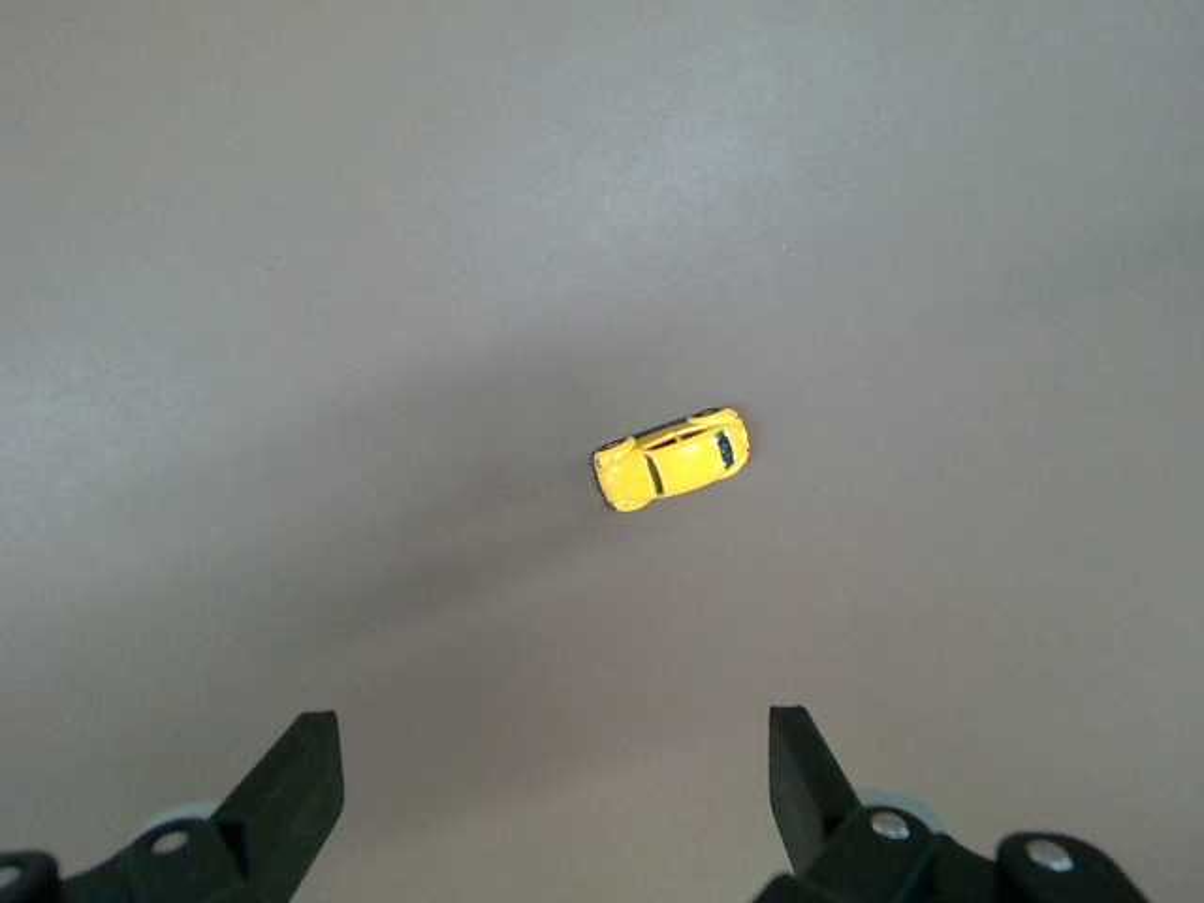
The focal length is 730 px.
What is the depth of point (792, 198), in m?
0.477
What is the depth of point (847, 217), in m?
0.481
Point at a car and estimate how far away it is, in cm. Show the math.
Pixel: (668, 461)
Endpoints: (599, 485), (747, 434)
Size in the image = √((747 − 599)² + (485 − 434)²) = 157 px
Real size ≈ 10.7 cm
Depth = focal length × real size ÷ size in the image = 730 × 10.7 ÷ 157 = 49.8 cm
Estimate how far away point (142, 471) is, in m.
0.505
